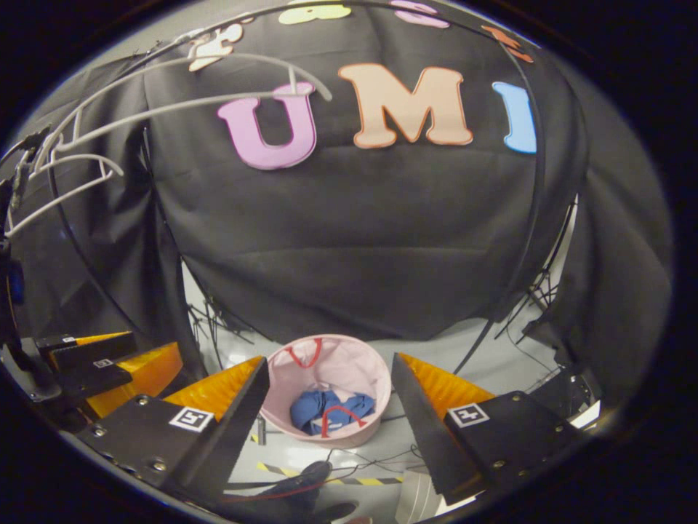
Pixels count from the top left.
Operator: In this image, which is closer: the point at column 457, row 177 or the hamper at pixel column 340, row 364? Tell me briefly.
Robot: The point at column 457, row 177, it seems.
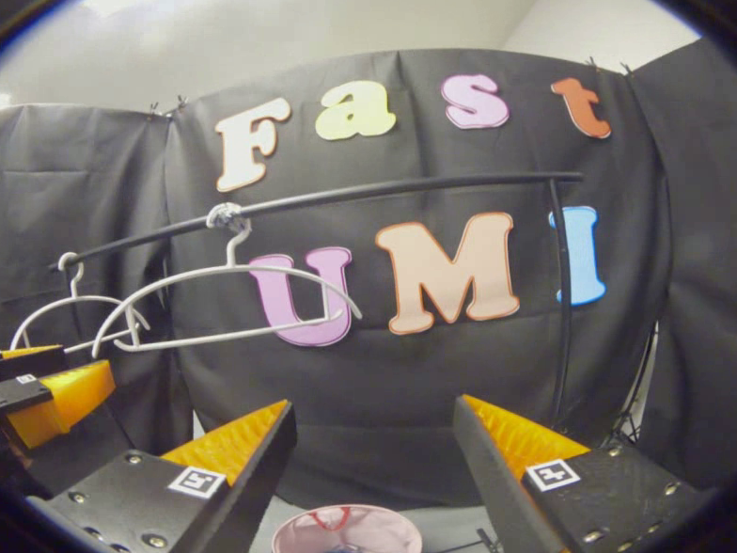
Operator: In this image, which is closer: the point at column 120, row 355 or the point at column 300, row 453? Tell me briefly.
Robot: The point at column 120, row 355, it seems.
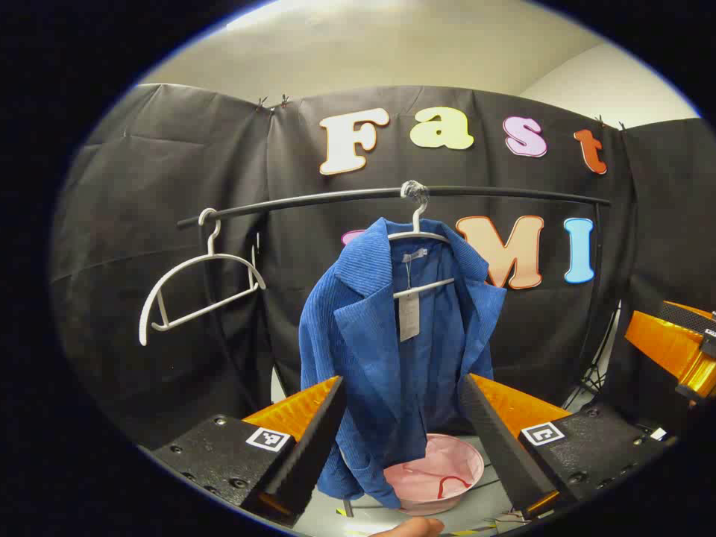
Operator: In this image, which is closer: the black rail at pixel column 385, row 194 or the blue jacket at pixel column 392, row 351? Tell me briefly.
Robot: The blue jacket, it seems.
